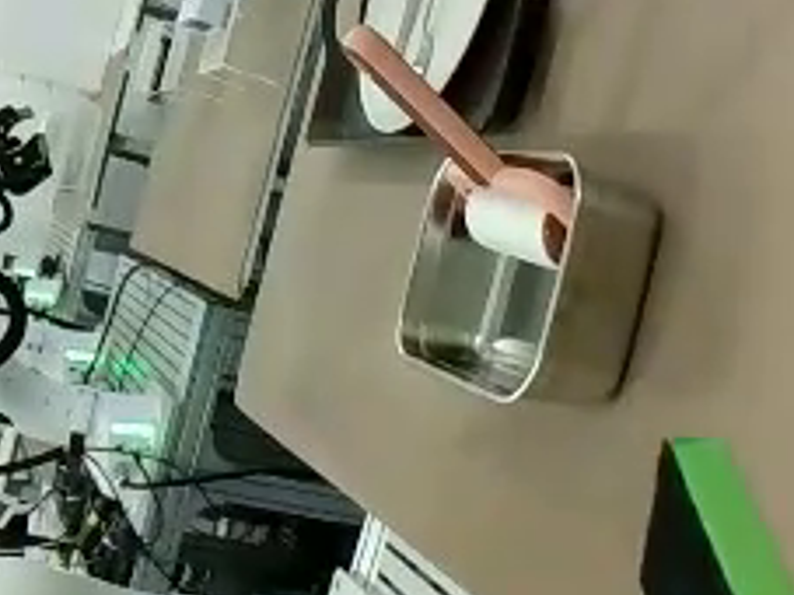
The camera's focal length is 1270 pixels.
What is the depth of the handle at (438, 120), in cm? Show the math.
Actual span ≈ 11.0 cm
Endpoints: (349, 31), (495, 177)
Span in pixels = sqrt((495 - 349)^2 + (177 - 31)^2) = 206 px
Distance from the camera = focal length * actual span / span in pixels = 1270 * 11.0 / 206 = 67.8 cm
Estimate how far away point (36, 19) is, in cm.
408.6
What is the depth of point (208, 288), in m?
2.223
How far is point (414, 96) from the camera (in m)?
0.650
